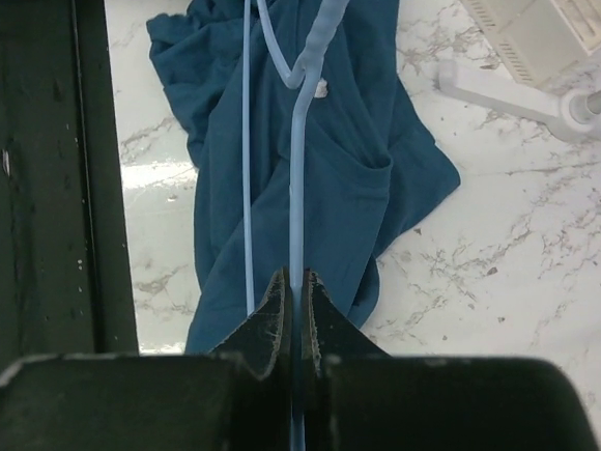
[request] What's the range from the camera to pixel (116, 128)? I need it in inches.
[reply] 15.9 in
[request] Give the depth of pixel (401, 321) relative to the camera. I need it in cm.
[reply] 42.8 cm
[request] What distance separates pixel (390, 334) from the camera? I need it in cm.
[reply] 42.3 cm
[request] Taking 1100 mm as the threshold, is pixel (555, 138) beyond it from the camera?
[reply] no
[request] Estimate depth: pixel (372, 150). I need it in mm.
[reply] 421 mm
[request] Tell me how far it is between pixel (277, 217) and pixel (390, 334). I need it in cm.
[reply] 18.2 cm
